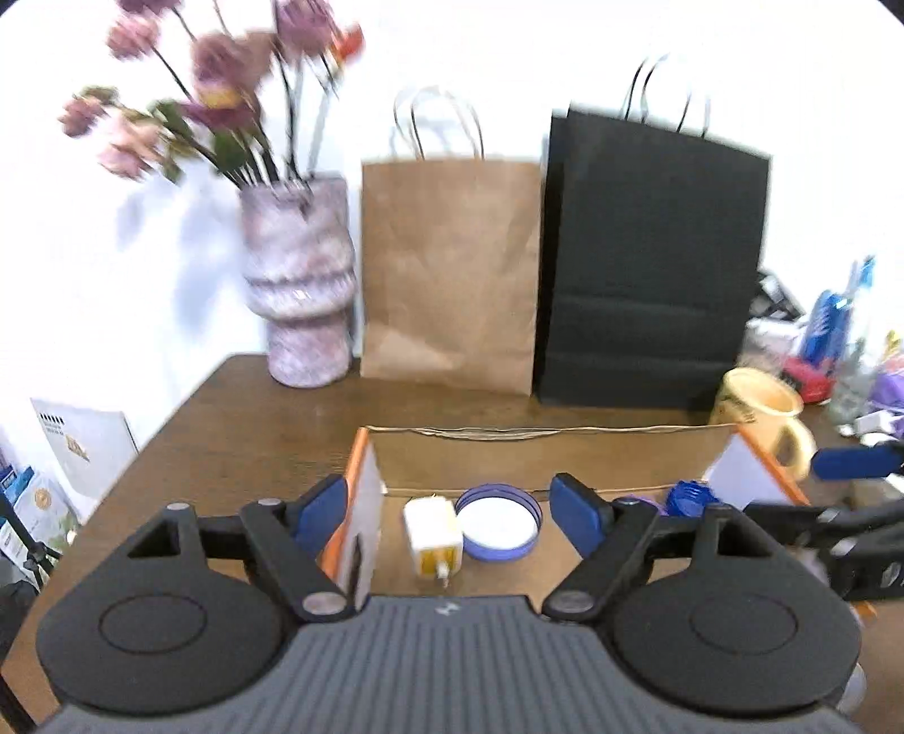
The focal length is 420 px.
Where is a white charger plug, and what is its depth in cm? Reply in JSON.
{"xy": [433, 537], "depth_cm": 25.6}
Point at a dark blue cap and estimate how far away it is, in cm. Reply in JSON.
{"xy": [690, 497], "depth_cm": 30.9}
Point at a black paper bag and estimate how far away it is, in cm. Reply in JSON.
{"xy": [650, 260], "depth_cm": 39.9}
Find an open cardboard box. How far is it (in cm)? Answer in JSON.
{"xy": [543, 452], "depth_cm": 32.6}
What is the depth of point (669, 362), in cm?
44.7
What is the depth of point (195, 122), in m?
0.272
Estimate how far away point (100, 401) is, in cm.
67.5
